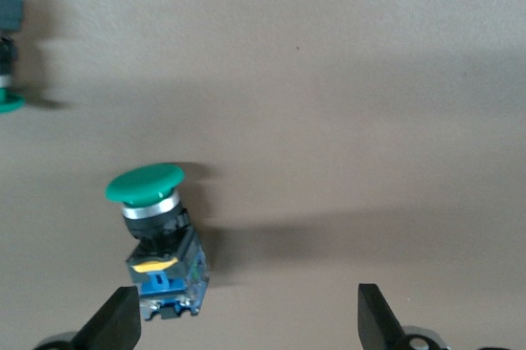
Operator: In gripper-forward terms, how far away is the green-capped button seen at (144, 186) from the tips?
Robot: 20 millimetres in the pointing direction.
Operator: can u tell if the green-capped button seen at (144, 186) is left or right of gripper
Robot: Easy: left.
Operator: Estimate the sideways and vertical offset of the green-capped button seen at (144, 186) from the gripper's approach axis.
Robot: Move 53 millimetres to the left and 44 millimetres up.
